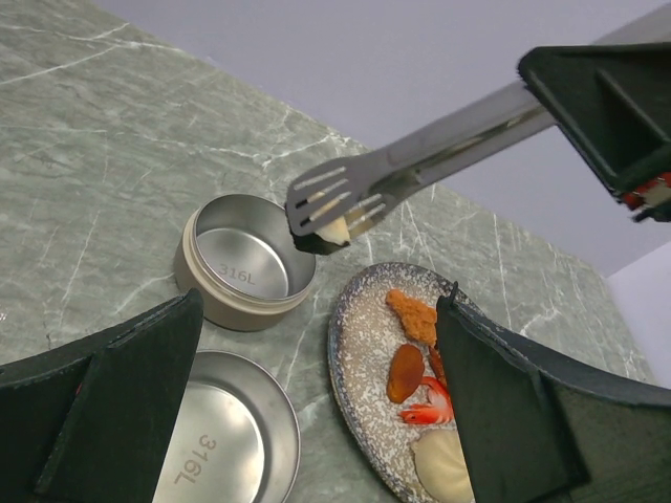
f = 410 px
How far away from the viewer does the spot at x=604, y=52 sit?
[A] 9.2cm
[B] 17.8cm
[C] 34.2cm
[B]
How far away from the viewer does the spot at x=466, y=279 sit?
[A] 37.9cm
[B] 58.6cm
[B]
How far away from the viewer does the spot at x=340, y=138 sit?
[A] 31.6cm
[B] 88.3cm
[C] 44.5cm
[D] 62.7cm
[D]
